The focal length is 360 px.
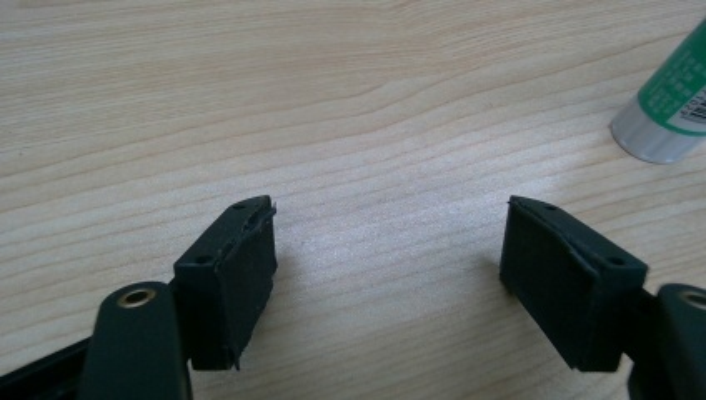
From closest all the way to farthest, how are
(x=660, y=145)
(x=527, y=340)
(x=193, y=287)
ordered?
(x=193, y=287)
(x=527, y=340)
(x=660, y=145)

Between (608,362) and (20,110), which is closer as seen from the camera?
(608,362)

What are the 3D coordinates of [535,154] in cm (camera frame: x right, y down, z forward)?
(6.4, -1.6, 12.6)

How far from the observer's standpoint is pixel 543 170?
0.123m

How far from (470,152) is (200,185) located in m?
0.093

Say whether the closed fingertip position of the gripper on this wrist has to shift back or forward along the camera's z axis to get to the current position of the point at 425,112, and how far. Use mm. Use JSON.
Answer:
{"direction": "forward", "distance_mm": 22}

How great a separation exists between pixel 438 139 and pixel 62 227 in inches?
5.00

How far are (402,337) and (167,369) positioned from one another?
64 mm

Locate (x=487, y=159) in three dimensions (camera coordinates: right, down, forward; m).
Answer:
(0.046, -0.014, 0.125)

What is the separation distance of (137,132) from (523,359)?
14.5 centimetres

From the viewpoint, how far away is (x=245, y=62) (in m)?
0.150

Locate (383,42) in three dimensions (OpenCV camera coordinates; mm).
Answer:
(13, -68, 156)

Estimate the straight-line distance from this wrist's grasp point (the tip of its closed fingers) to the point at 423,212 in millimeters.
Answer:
13

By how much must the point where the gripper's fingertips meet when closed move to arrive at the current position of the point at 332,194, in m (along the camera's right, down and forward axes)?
(-0.016, -0.009, 0.005)

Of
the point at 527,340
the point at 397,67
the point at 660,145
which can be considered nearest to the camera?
the point at 527,340

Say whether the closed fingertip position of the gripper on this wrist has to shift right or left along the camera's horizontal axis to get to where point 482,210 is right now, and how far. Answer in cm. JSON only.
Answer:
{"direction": "right", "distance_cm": 3.2}

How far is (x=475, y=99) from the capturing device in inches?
5.49

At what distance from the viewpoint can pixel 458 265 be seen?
107 millimetres

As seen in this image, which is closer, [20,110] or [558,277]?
[558,277]

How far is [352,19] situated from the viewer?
16.4cm

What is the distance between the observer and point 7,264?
0.107 m

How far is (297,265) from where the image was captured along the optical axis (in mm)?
107

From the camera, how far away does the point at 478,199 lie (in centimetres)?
11.7

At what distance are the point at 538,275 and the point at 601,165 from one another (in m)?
0.072

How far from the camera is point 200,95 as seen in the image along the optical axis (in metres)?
0.140

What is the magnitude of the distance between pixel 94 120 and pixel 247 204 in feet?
0.300
